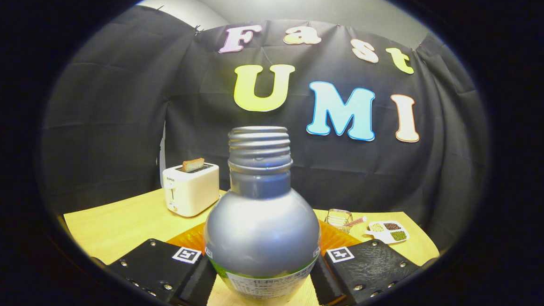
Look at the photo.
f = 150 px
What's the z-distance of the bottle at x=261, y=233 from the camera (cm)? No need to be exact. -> 6 centimeters
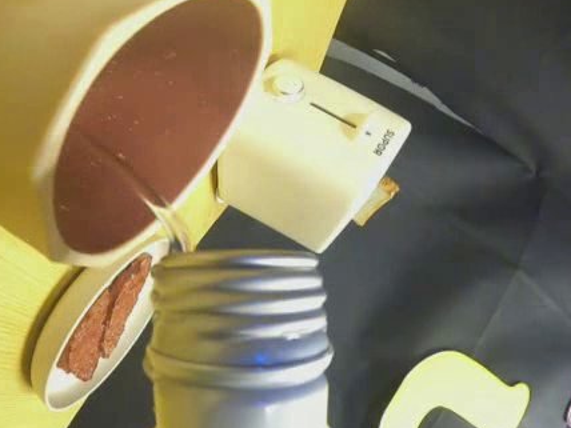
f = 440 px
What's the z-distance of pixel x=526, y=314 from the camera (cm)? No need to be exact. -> 83 centimeters
